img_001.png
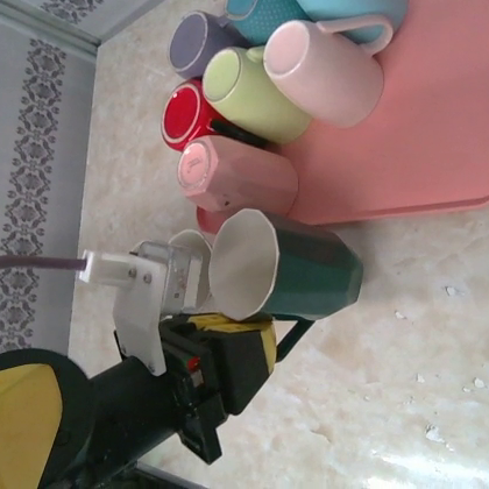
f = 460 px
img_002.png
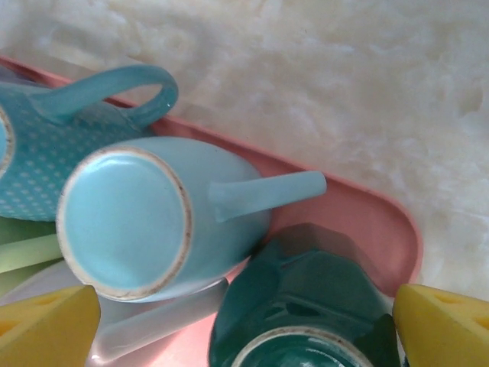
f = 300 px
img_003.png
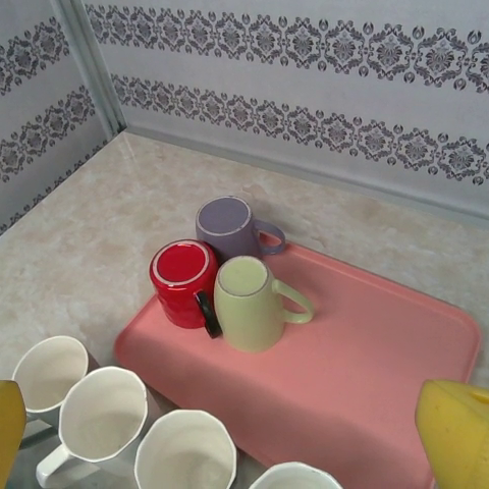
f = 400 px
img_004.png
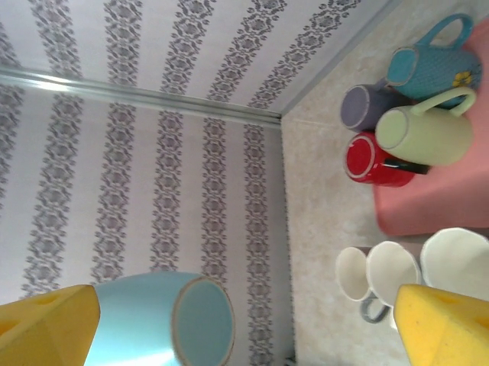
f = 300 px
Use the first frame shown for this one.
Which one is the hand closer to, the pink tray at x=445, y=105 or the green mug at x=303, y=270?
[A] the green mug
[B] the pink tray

A

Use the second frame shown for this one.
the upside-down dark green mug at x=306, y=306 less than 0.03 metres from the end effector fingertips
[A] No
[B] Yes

B

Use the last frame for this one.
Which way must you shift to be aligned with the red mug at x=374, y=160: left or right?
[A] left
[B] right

B

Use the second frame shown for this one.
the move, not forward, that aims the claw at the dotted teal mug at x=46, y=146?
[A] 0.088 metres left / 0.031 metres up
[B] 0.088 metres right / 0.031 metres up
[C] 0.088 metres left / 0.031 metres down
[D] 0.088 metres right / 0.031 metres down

A

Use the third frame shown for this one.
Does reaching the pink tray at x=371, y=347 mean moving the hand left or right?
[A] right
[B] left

A

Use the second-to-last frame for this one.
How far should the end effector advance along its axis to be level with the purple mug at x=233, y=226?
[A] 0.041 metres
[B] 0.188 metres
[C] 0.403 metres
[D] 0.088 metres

C

